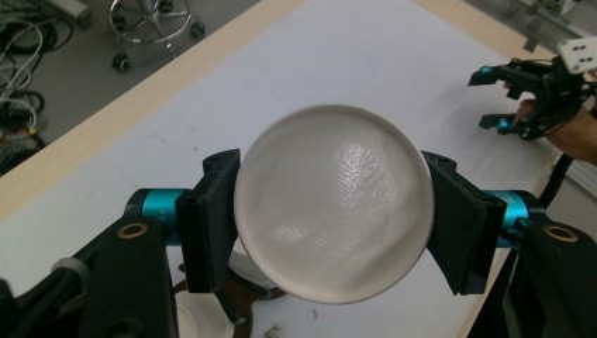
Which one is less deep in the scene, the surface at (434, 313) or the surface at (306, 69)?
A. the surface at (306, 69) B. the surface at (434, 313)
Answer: B
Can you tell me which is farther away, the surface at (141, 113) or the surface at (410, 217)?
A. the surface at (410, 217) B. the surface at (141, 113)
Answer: B
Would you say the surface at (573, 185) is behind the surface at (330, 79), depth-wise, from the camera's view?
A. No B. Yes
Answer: B
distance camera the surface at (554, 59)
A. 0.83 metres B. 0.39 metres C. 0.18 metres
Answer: B
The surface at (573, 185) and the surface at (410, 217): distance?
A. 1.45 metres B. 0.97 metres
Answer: A
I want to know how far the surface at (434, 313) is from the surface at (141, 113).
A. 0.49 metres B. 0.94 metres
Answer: A
